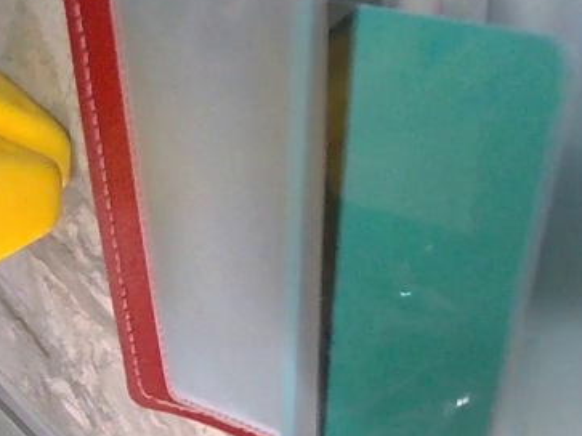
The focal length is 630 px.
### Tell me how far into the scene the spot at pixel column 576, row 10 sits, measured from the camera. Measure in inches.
Approximately 3.1 inches.

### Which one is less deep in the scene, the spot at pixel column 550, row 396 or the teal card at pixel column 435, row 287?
Should be the teal card at pixel column 435, row 287.

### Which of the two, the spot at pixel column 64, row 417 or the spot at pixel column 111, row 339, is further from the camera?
My answer is the spot at pixel column 64, row 417.

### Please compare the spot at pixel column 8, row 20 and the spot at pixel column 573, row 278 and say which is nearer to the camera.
The spot at pixel column 573, row 278 is nearer the lens.

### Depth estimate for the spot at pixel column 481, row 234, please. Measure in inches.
The depth is 2.5 inches.

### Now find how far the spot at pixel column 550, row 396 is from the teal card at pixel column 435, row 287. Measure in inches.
It comes to 1.7 inches.

